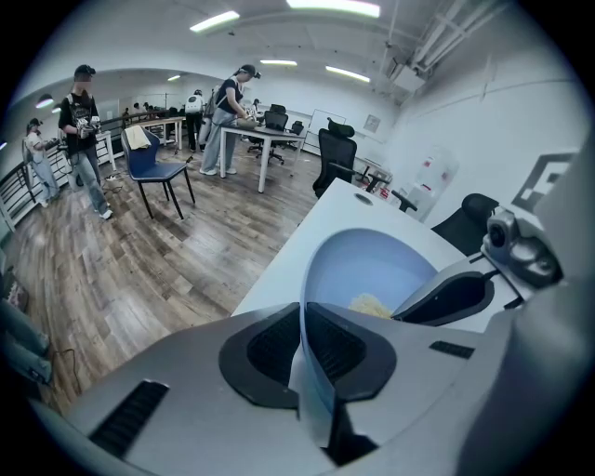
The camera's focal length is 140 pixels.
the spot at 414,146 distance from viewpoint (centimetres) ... 181
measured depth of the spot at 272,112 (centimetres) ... 218
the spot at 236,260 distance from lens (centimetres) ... 99
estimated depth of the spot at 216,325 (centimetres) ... 6
